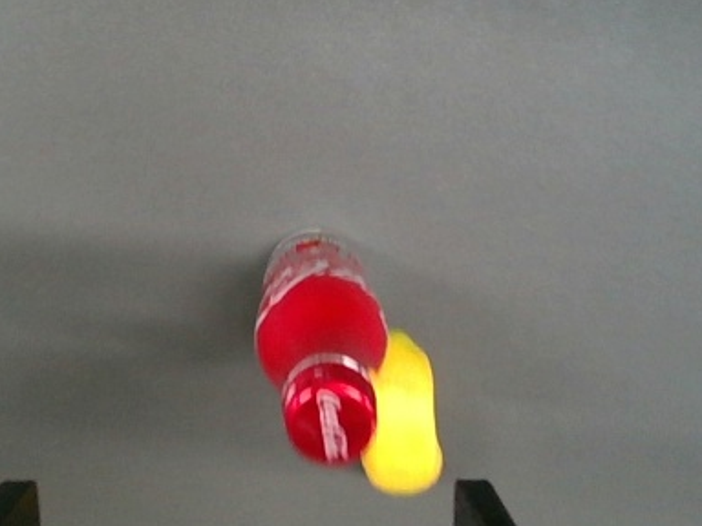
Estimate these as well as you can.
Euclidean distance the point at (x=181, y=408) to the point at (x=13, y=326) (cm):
10.1
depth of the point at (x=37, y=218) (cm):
35.4
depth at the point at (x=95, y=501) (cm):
39.0
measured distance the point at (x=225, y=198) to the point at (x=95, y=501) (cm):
19.0
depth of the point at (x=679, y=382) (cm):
40.4
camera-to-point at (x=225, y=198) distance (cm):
36.1
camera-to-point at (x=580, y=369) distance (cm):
39.7
